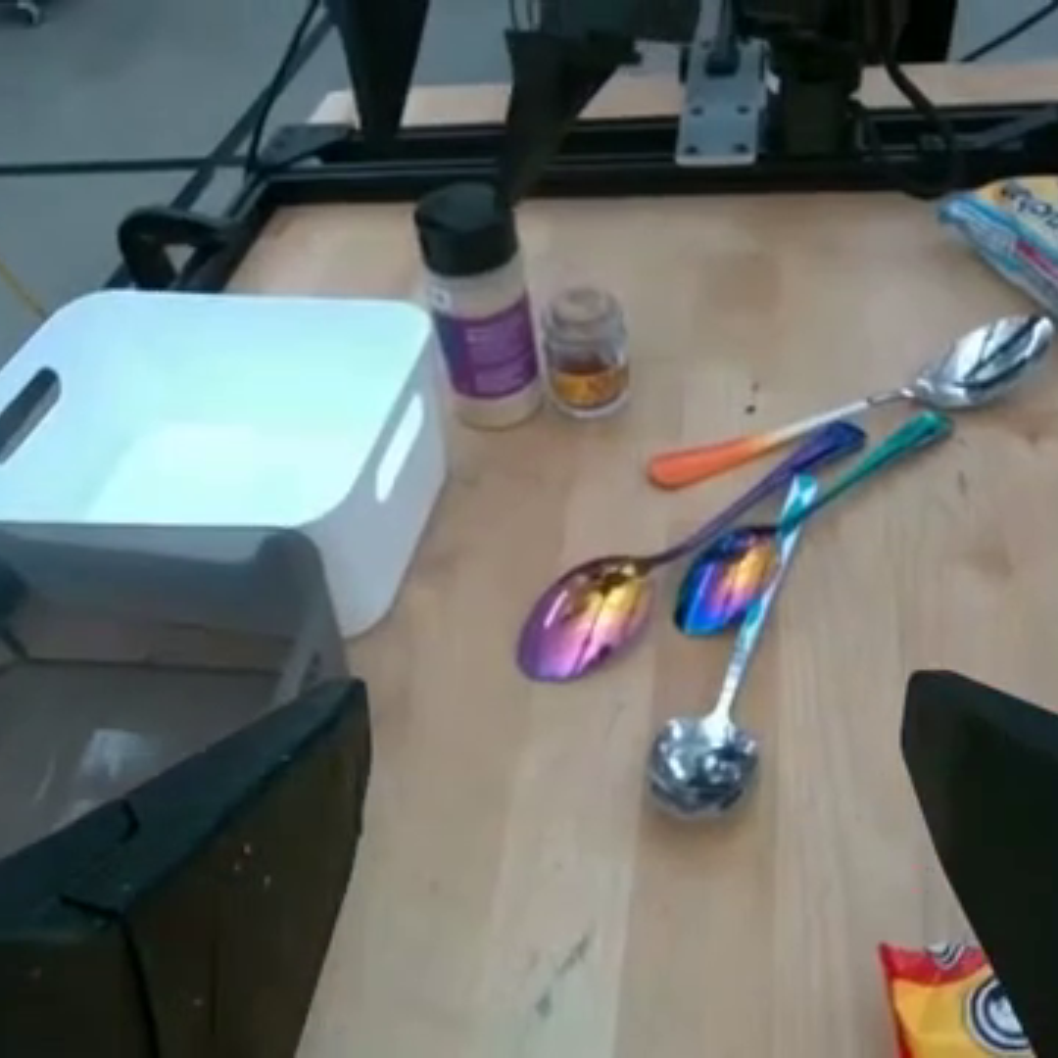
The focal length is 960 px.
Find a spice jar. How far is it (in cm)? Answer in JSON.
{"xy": [583, 321], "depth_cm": 44.7}
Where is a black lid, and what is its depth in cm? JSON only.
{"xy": [465, 221], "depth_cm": 40.7}
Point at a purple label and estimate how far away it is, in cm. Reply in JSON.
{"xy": [486, 342], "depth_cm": 44.3}
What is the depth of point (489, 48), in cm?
286.9
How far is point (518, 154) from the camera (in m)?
0.380
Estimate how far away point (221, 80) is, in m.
2.945
